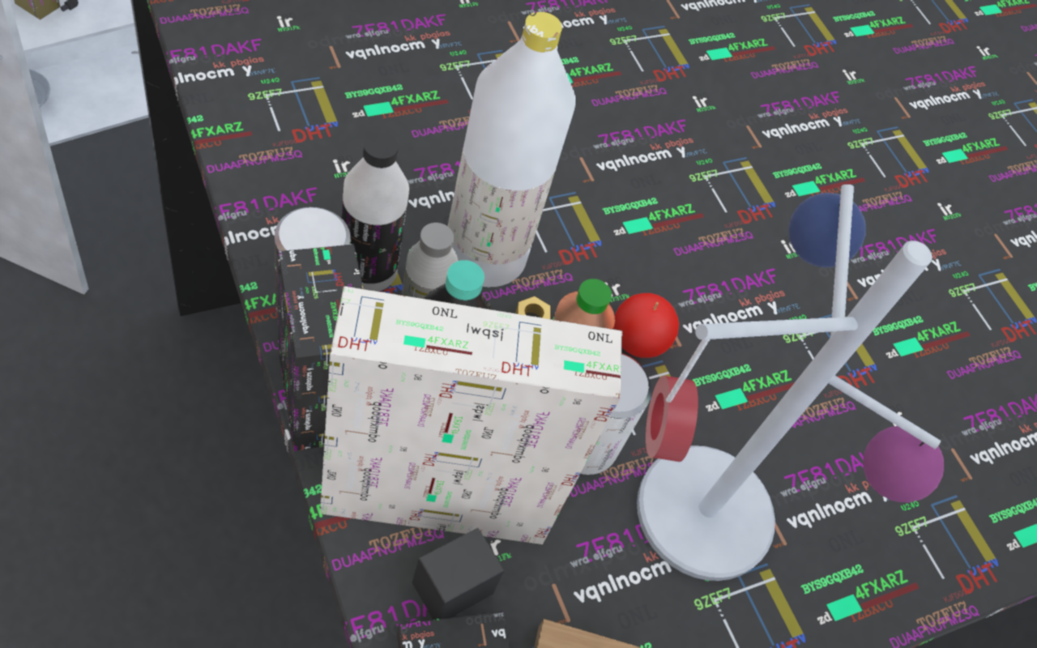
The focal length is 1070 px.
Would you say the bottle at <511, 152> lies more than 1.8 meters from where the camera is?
no
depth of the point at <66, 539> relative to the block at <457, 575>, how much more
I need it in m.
0.826
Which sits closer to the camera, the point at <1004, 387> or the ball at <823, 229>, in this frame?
ball at <823, 229>
